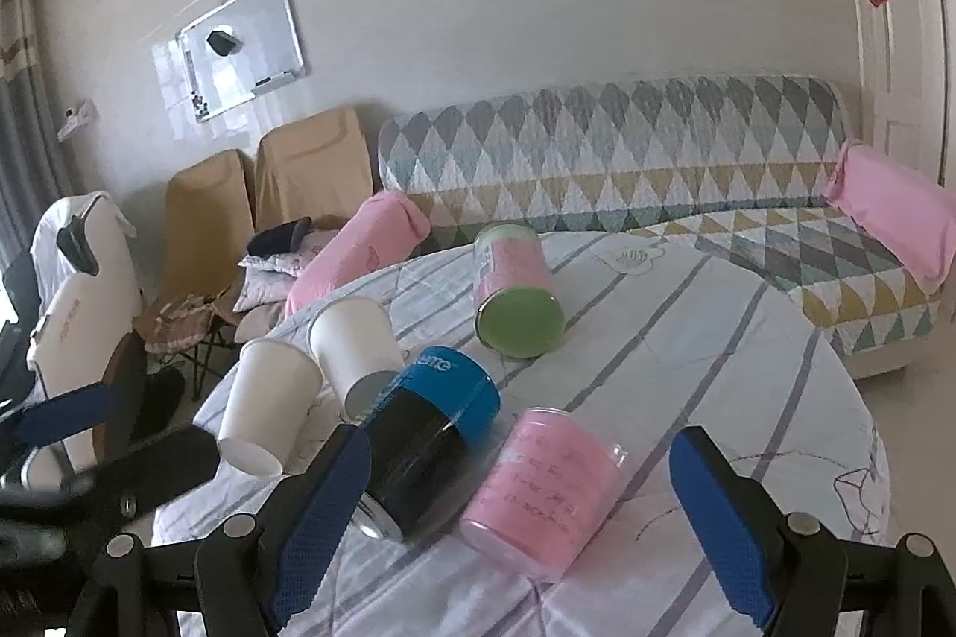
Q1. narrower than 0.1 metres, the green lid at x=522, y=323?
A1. Yes

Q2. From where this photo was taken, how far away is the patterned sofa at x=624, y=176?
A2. 1.293 metres from the camera.

